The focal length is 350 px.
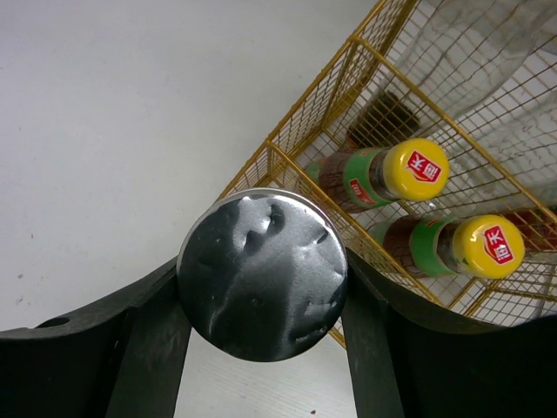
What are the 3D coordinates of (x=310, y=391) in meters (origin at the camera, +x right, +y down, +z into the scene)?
(0.033, 0.200, 0.380)

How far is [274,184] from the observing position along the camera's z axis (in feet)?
1.27

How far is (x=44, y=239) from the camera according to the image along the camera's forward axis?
39.3 cm

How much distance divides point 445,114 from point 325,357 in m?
0.29

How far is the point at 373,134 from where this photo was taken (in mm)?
318

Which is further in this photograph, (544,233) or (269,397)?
(269,397)

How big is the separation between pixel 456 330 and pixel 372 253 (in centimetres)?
19.8

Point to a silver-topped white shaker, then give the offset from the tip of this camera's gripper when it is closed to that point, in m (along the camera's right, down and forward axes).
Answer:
(261, 274), offset (-0.001, 0.002, -0.036)

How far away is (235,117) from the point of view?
0.41m

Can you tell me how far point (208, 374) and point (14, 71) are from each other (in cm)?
42.5

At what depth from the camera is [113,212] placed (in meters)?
0.40

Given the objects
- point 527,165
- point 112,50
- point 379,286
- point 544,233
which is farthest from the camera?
point 112,50

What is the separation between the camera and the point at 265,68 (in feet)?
1.35

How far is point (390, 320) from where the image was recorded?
0.08 m

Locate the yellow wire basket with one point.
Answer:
(288, 157)

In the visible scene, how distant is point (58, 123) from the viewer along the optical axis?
405mm

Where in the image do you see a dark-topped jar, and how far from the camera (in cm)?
[383, 117], 26.2 cm

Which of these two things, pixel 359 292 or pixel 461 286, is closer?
pixel 359 292

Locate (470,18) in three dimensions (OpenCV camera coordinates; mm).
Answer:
(94, -95, 168)

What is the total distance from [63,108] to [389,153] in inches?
15.80
